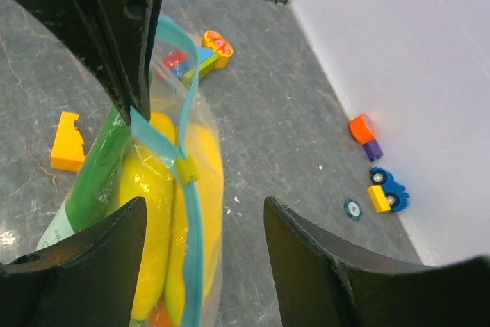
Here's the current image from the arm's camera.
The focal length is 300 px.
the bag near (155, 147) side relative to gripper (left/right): left
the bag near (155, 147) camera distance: 15.8 cm
